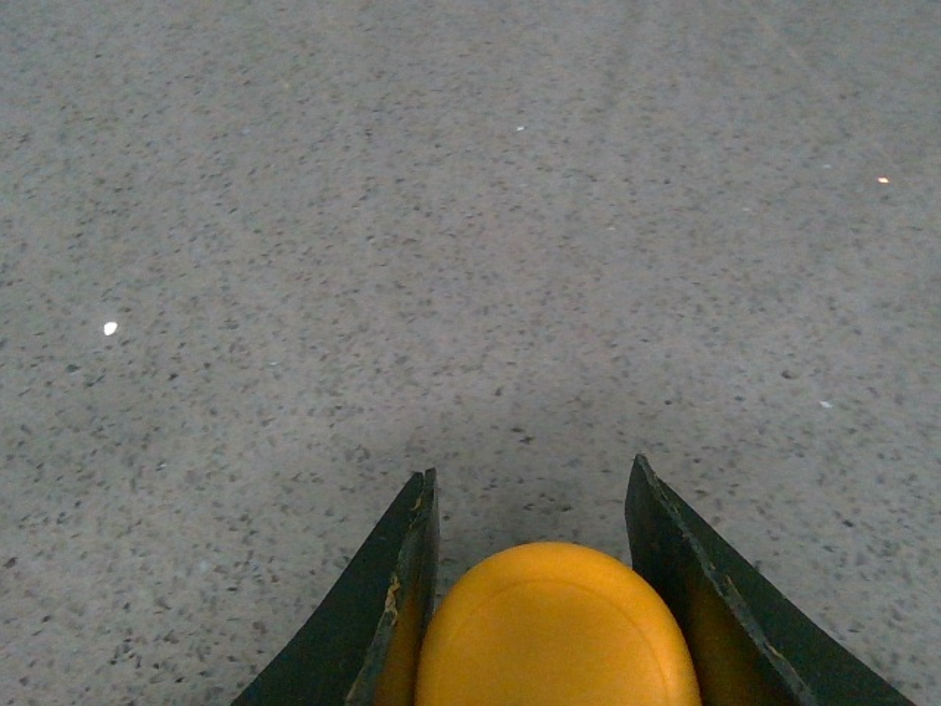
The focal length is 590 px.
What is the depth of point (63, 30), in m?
0.26
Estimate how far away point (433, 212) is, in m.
0.22
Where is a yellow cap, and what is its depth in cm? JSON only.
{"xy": [550, 624], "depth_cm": 7.4}
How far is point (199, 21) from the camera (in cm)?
27.4
